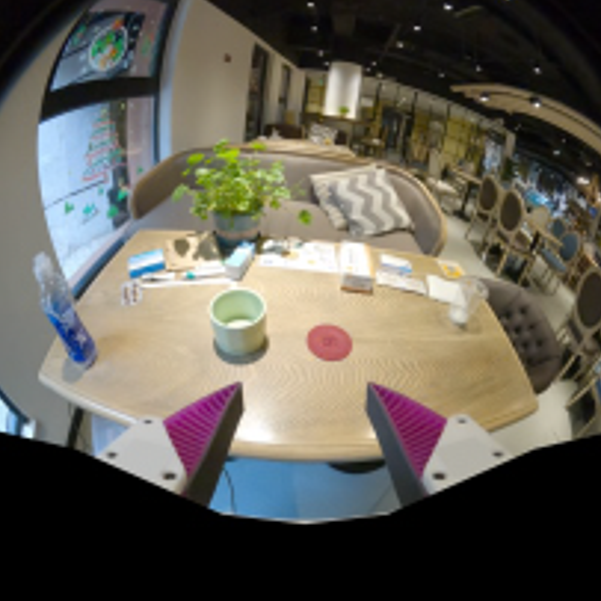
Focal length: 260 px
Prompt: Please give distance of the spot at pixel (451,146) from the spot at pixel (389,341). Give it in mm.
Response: About 6889 millimeters apart.

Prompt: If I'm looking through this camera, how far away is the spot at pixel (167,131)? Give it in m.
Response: 1.436 meters, roughly.

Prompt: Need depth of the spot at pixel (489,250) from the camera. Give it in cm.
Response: Around 275.4 centimeters.

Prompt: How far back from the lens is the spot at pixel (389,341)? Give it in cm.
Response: The spot at pixel (389,341) sits about 52.3 centimeters away.

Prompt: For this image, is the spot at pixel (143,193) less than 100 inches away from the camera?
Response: Yep.

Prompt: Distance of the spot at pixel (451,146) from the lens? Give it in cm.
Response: The camera is 482.8 centimeters from the spot at pixel (451,146).

